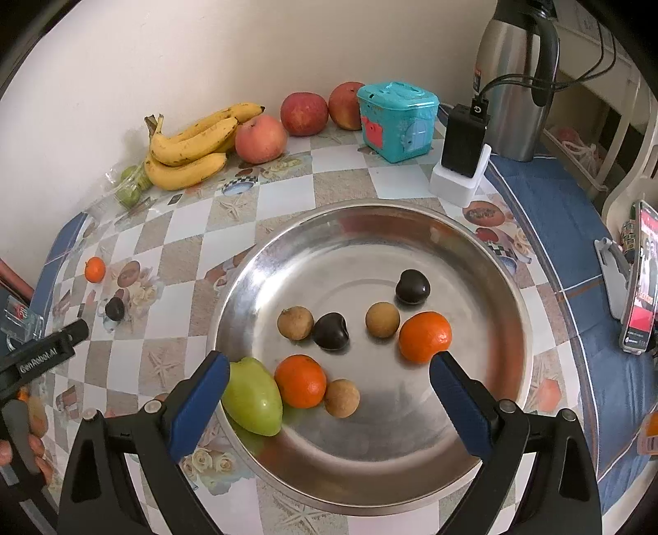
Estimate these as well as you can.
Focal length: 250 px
Operator: For this image, is the camera closer to the charger near column 463, row 161 or not, when compared with the green fruit near column 253, row 397?
Robot: No.
Operator: For the steel kettle near column 508, row 115 and the steel dish near column 370, row 490, which is farther from the camera?
Robot: The steel kettle.
Operator: is point column 145, row 236 more distant from the lens than point column 316, row 232
Robot: Yes.
Operator: How far is the green fruit near column 253, row 397 to the teal box near column 397, row 119 in cm?
Robot: 28.5 centimetres.
Operator: Check whether point column 496, row 205 lies at a greater depth than point column 147, row 211.
Robot: No.
Operator: Depth to the teal box near column 397, row 119, please. Use cm.
Robot: 22.3 centimetres.
